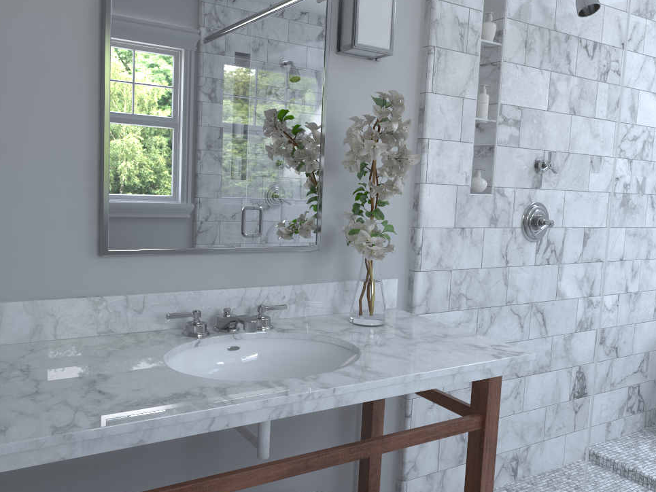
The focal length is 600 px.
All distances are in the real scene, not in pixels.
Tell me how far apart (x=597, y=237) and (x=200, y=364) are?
385 centimetres

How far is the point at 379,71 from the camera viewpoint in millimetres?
2075

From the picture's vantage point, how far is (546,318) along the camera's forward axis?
4441 mm

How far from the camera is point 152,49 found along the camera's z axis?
1.63 metres

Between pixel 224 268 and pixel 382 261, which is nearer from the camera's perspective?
pixel 224 268

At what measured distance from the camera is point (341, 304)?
2.08 m

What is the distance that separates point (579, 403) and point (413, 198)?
2830 mm

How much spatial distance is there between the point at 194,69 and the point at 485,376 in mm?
1166

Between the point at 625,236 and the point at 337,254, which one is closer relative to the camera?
the point at 337,254

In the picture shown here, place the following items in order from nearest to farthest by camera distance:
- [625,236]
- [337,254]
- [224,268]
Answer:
1. [224,268]
2. [337,254]
3. [625,236]

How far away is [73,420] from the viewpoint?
1088 mm

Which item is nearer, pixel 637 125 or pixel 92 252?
pixel 92 252

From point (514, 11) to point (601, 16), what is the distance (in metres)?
0.73

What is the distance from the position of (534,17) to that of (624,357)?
2.99 meters

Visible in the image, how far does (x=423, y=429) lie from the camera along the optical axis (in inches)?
61.4

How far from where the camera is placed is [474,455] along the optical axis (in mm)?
1704

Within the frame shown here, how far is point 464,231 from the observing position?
192 inches

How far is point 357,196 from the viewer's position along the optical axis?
192cm

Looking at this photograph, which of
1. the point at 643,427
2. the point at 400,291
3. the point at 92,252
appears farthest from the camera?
the point at 643,427

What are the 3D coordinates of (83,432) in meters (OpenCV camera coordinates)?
(-0.43, 0.33, 1.05)

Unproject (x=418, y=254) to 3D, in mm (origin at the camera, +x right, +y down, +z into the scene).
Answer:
(332, 31, 2215)

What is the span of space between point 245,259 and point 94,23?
0.78m

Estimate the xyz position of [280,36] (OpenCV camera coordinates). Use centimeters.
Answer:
(-15, -64, 183)
